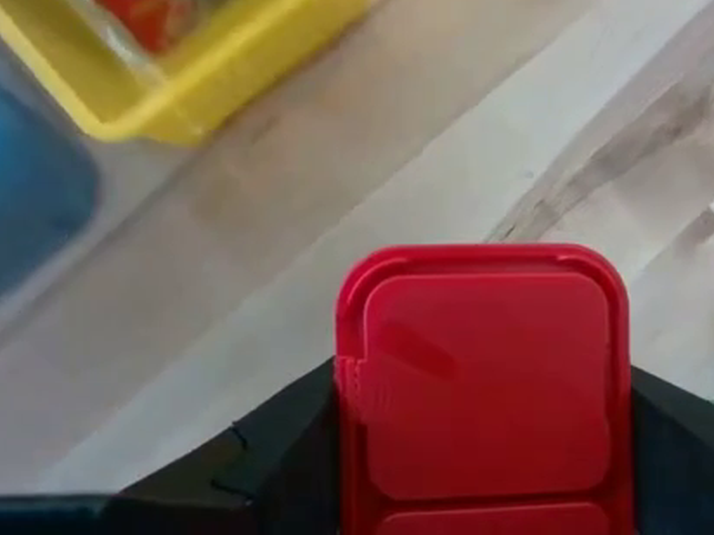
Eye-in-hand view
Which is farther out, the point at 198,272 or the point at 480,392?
The point at 198,272.
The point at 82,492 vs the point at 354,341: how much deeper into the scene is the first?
0.123 metres.
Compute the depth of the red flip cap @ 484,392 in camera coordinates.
0.082 metres.
